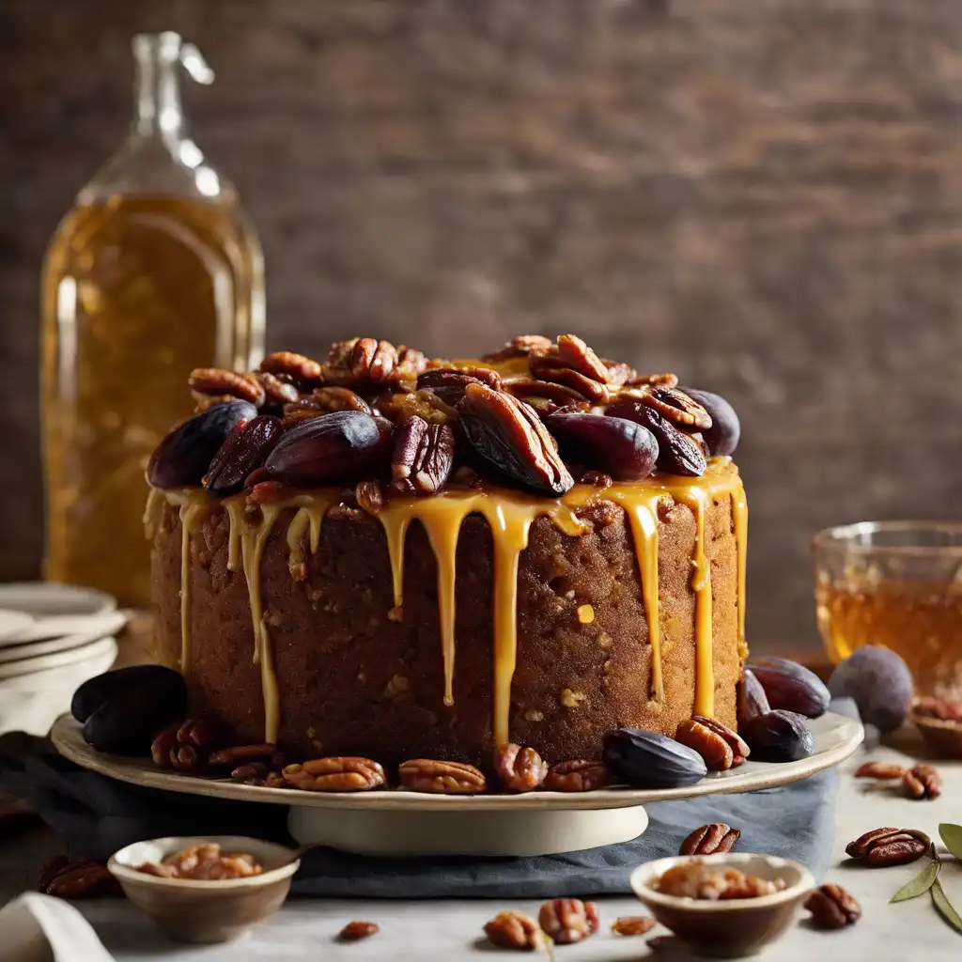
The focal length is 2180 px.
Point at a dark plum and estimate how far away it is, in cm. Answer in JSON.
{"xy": [331, 449], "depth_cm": 68.3}
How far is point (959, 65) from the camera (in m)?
1.26
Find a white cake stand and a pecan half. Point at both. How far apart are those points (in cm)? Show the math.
White cake stand: at (478, 811), depth ~ 67.9 cm
Pecan half: at (513, 440), depth ~ 67.6 cm
Difference in the image plane ~ 11.6 cm
Depth difference = 67.9 - 67.6 = 0.3 cm
Straight-line distance = sqrt(difference in the image plane**2 + depth difference**2) = sqrt(11.6**2 + 0.3**2) = 11.6 cm
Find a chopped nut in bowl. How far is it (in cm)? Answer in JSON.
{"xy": [205, 883], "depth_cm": 61.3}
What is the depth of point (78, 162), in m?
1.24
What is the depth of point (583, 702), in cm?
69.4
